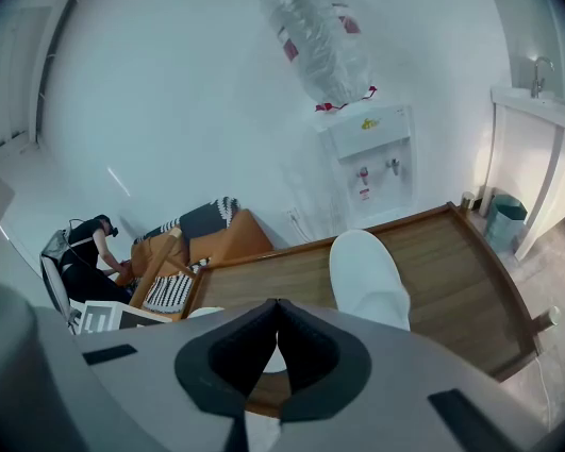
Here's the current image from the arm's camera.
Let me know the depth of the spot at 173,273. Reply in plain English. From where the picture was taken, the spot at 173,273 is about 40.4 in away.
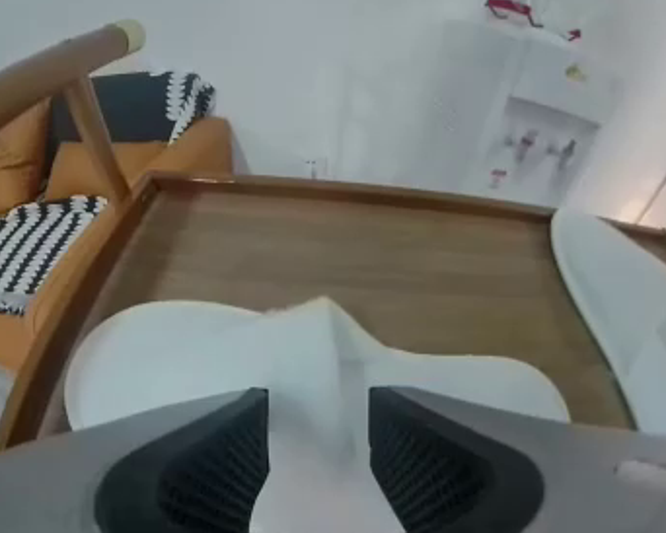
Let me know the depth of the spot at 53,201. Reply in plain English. From where the picture was taken, the spot at 53,201 is about 23.4 in away.
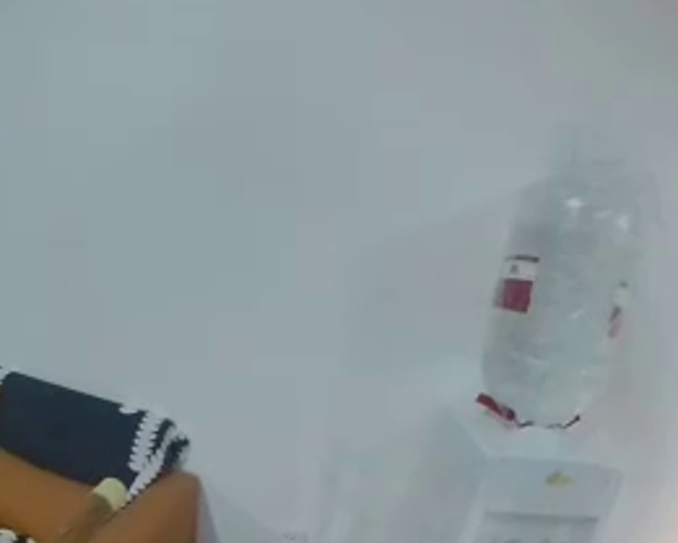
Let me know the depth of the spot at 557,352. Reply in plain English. From where the picture was taken, the spot at 557,352 is about 22.9 in away.
